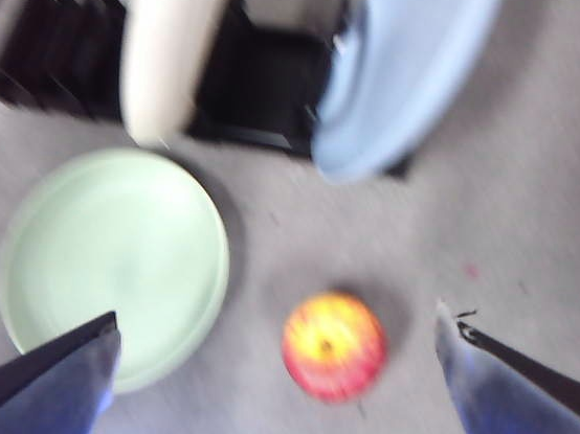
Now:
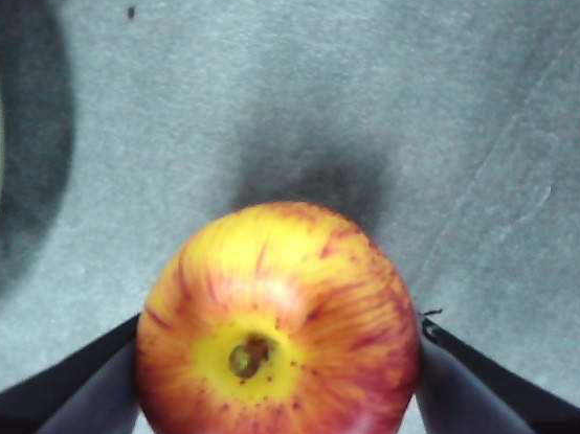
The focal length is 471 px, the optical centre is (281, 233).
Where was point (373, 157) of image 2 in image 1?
[374, 281]
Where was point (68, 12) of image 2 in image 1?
[249, 222]
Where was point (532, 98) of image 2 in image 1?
[441, 258]
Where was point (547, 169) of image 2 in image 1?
[450, 288]
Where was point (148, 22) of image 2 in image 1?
[281, 226]
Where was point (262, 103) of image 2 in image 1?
[327, 258]
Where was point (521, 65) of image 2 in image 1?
[436, 244]
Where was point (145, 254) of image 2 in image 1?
[275, 322]
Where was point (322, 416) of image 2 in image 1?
[345, 360]
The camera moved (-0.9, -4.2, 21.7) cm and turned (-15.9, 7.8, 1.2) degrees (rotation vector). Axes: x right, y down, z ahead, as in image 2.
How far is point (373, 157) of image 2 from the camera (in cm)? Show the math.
Match in image 1: (374, 281)
Lens distortion: small
Without the rotation = (374, 281) rotated by (15.9, -7.8, -1.2) degrees = (309, 148)
Shift in x = 309 - 373 = -64 px
Pixels from centre = 309 - 281 = 28 px
Depth = (focal length · move right - pixels from centre · move ahead) / shift = (471 · (-0.9) - 28 · 21.7) / (-64) = (-423.9 - 607.6) / (-64) = -1031.5 / (-64) = 16.1 cm
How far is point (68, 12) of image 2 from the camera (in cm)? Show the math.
Match in image 1: (249, 222)
Lens distortion: small
Without the rotation = (249, 222) rotated by (15.9, -7.8, -1.2) degrees = (178, 87)
Shift in x = 178 - 68 = 110 px
Pixels from centre = 178 - 281 = -103 px
Depth = (focal length · move right - pixels from centre · move ahead) / shift = (471 · (-0.9) - (-103) · 21.7) / 110 = (-423.9 - (-2235.1)) / 110 = 1811.2 / 110 = 16.5 cm
